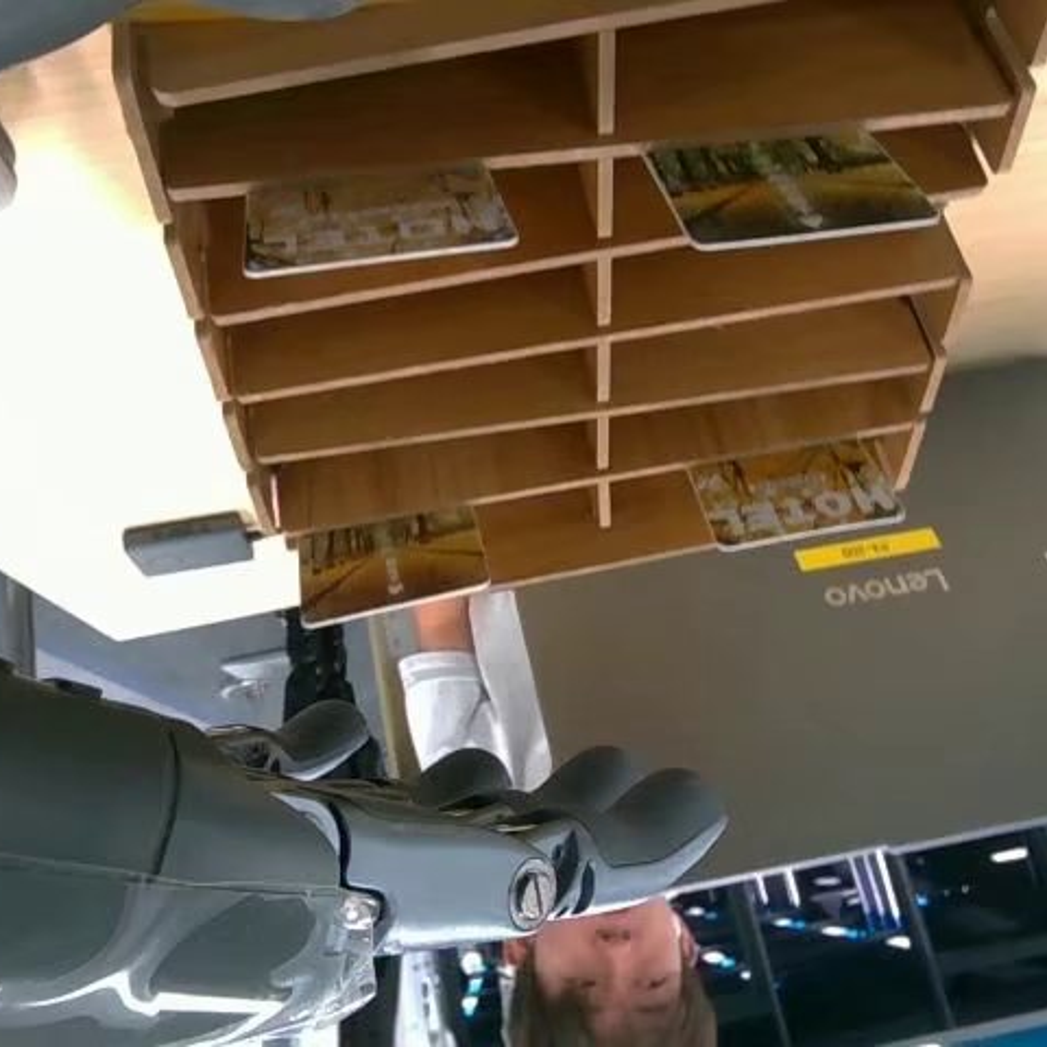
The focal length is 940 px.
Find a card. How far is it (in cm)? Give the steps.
Pixel: (367, 219)
Edges: (247, 233), (503, 203)
Span in the image = √((503 − 247)² + (233 − 203)²) = 258 px
True span ≈ 5.1 cm
Distance = focal length × true span ÷ span in the image = 940 × 5.1 ÷ 258 = 18.6 cm
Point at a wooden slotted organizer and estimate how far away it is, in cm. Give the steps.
Pixel: (515, 382)
Edges: (184, 292), (965, 292)
Span in the image = 965 − 184 = 781 px
True span ≈ 20.3 cm
Distance = focal length × true span ÷ span in the image = 940 × 20.3 ÷ 781 = 24.4 cm
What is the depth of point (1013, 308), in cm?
46.5
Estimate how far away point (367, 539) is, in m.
0.271
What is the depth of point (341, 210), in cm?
19.0
